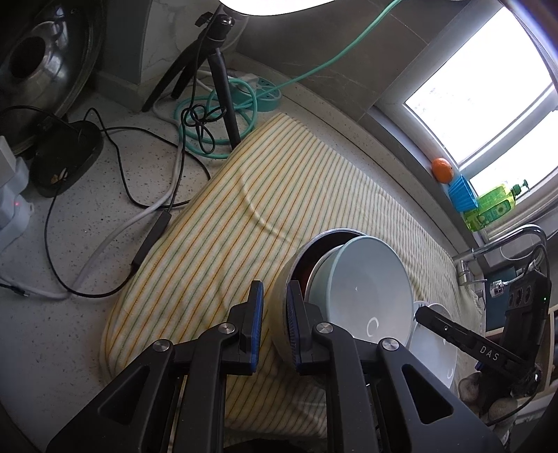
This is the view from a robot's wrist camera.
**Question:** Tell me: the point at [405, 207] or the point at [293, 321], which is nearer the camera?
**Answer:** Of the point at [405, 207] and the point at [293, 321], the camera is closer to the point at [293, 321].

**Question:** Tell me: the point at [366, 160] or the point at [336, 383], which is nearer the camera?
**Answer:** Of the point at [366, 160] and the point at [336, 383], the camera is closer to the point at [336, 383].

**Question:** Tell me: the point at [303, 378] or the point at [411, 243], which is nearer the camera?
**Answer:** Of the point at [303, 378] and the point at [411, 243], the camera is closer to the point at [303, 378].

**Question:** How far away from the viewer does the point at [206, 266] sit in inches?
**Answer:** Seen from the camera, the point at [206, 266] lies at a depth of 7.6in.

